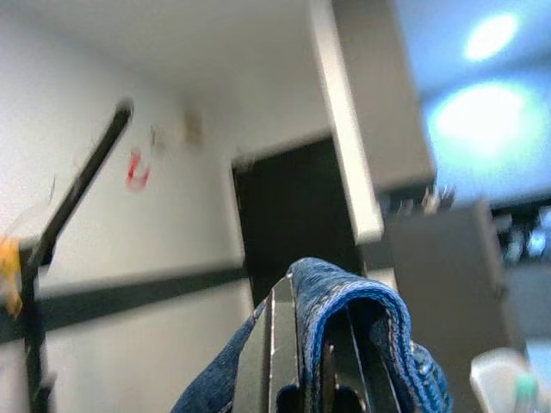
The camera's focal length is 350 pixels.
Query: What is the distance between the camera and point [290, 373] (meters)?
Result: 0.067 m.
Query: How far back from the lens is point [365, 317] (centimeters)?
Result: 7.8 cm.
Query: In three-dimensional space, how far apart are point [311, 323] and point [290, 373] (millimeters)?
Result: 11 mm.
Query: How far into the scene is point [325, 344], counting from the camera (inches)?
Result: 2.8 in.
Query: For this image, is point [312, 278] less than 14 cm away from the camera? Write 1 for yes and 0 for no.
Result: 1
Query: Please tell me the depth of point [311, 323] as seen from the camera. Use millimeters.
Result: 73 mm.
